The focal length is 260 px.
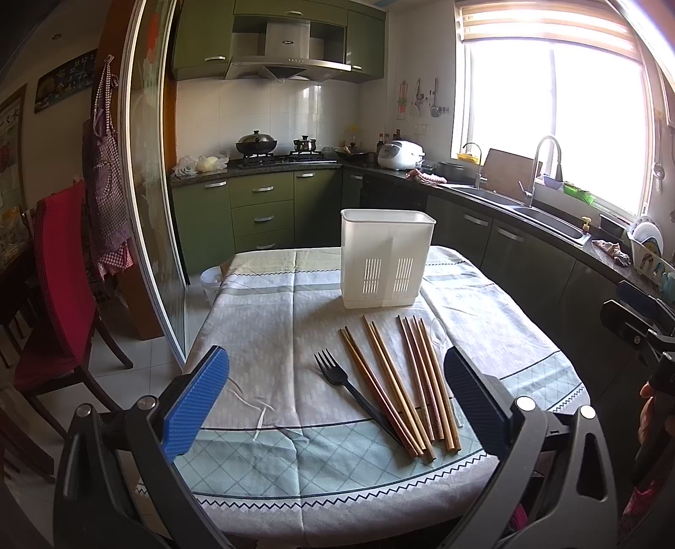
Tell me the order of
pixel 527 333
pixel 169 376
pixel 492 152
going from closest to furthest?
pixel 527 333 → pixel 169 376 → pixel 492 152

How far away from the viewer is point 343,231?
38.8cm

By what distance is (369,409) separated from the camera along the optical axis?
271 millimetres

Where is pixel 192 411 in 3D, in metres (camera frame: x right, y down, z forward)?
(-0.051, 0.048, 0.073)

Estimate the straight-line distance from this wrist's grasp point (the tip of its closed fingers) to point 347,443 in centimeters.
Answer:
17.7

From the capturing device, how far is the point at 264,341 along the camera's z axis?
0.367m

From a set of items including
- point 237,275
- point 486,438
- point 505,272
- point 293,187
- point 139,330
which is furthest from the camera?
point 293,187

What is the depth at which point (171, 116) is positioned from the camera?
143.9 cm

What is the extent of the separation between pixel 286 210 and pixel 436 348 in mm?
1700

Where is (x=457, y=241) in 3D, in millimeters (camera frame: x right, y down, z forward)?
(584, -168, 1137)

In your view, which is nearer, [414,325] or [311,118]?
[414,325]

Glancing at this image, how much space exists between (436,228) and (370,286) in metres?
0.973

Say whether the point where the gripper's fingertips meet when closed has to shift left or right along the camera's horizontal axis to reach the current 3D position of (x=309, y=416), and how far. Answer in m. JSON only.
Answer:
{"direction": "left", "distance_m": 0.029}

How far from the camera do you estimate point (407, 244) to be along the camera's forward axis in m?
0.389

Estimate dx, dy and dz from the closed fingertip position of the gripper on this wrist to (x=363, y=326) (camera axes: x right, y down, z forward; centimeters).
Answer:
(4.5, 4.3, 27.7)

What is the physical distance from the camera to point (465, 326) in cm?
40.5

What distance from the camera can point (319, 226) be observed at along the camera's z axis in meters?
2.065

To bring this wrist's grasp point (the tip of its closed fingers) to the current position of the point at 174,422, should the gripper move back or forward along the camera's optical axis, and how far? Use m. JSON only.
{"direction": "back", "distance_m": 0.069}

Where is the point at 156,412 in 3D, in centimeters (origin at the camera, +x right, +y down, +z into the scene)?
(-5.7, 4.3, 6.0)

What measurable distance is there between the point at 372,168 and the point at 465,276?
4.336ft

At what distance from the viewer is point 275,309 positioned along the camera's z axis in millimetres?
435

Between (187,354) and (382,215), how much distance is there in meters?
1.226

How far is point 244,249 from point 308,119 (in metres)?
1.330

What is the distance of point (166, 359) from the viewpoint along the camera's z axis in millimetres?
1134

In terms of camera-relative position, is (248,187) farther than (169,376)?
Yes

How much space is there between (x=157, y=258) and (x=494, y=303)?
125.4cm
